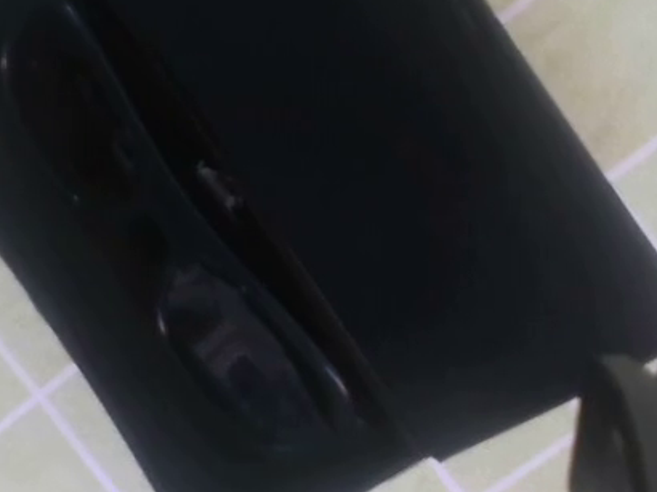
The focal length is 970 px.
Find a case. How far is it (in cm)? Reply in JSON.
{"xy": [415, 172], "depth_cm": 21.1}
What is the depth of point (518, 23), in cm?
25.0
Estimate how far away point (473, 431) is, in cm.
22.2
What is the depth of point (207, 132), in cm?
22.7
